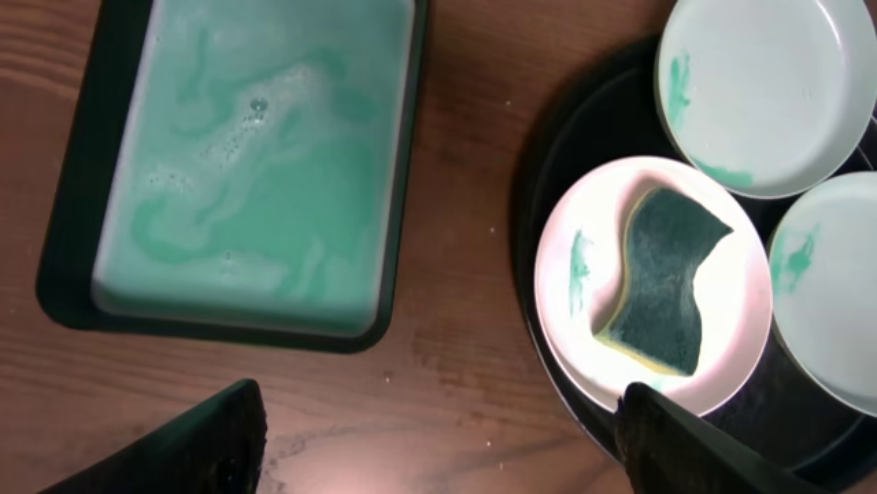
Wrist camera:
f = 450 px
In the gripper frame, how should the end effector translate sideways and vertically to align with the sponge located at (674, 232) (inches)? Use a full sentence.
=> The gripper should go 6.2 inches to the right and 2.0 inches down.
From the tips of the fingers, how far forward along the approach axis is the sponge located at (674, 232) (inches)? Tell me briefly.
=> 8.0 inches ahead.
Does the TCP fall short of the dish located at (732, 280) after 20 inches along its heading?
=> No
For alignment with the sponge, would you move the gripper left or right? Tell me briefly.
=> Hmm, right.
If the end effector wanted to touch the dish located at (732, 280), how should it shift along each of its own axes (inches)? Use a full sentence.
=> Move the gripper 8.6 inches to the right, 3.8 inches down and 8.5 inches forward.
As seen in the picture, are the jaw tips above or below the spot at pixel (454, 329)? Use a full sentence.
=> The jaw tips appear below the spot at pixel (454, 329) in the picture.
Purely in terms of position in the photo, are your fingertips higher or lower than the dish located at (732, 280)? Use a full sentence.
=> In the photo, the fingertips appear lower than the dish located at (732, 280).
